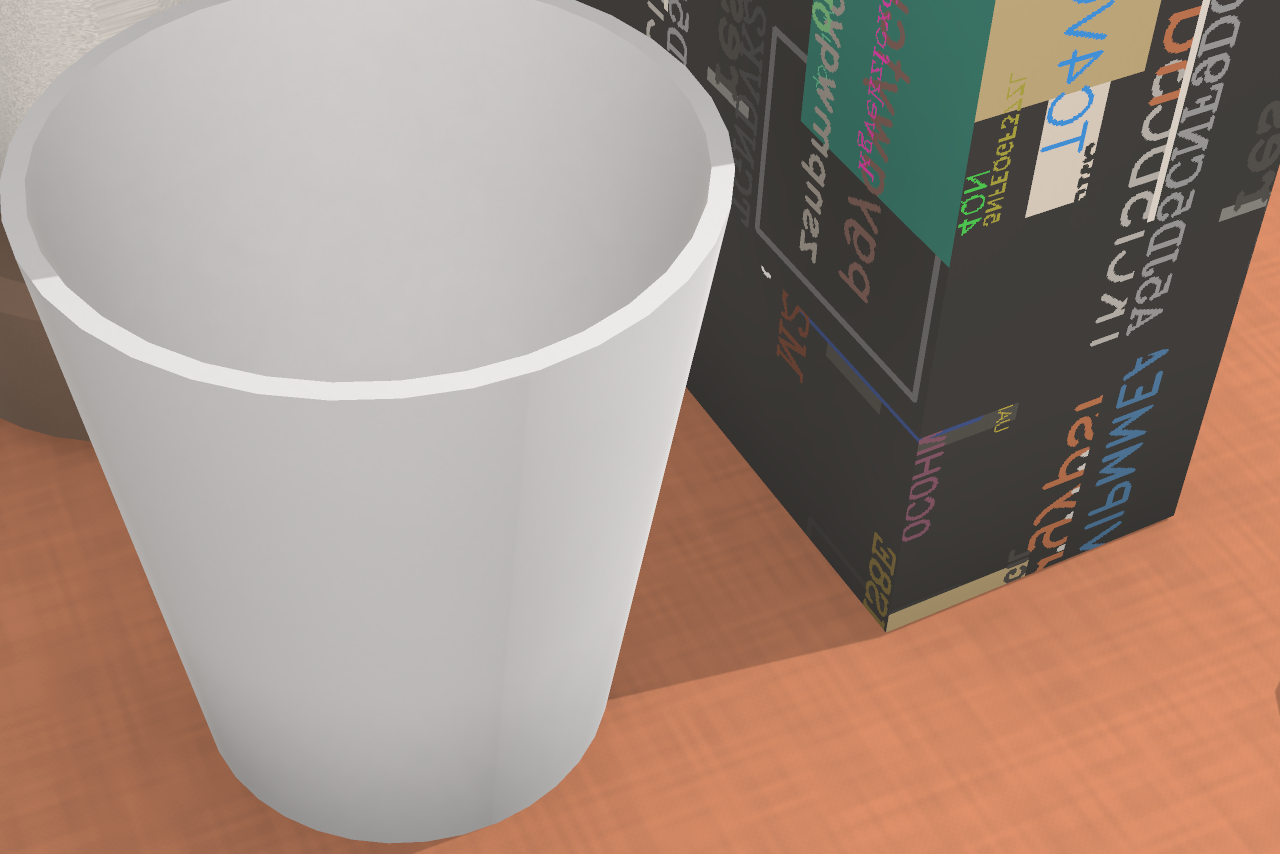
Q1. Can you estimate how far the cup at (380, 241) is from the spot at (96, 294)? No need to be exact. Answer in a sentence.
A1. The distance is about 51 millimetres.

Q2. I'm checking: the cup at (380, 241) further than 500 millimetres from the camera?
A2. no

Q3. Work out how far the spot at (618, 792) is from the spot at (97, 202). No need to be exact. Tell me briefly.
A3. 117 millimetres or so.

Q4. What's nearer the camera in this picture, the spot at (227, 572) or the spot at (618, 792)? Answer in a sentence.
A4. The spot at (227, 572) is closest.

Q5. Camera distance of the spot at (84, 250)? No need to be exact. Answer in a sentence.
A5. The depth is 273 millimetres.

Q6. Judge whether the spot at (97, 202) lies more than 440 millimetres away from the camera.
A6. no

